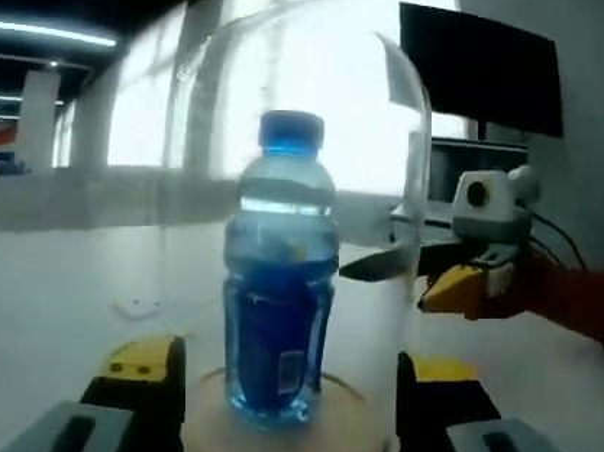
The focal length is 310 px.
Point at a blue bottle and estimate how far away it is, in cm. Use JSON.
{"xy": [281, 236], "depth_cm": 16.0}
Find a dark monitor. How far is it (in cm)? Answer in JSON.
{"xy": [487, 70], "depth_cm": 76.7}
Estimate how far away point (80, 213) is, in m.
0.812
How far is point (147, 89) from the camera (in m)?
2.962
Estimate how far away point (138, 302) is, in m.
0.399
